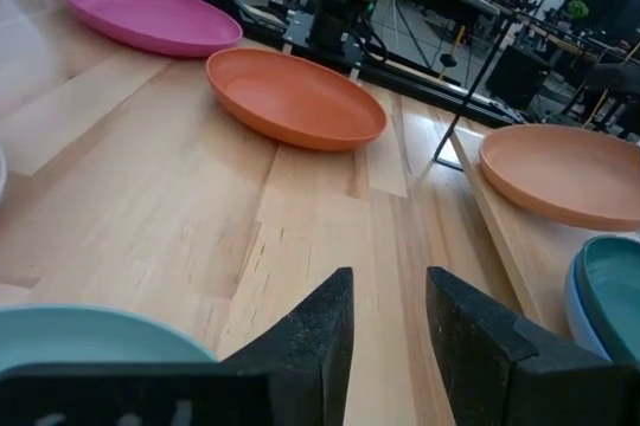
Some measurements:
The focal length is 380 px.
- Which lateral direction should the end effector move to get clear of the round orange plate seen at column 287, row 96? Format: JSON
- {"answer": "right"}
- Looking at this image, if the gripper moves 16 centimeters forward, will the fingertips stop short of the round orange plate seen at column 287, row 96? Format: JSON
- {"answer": true}
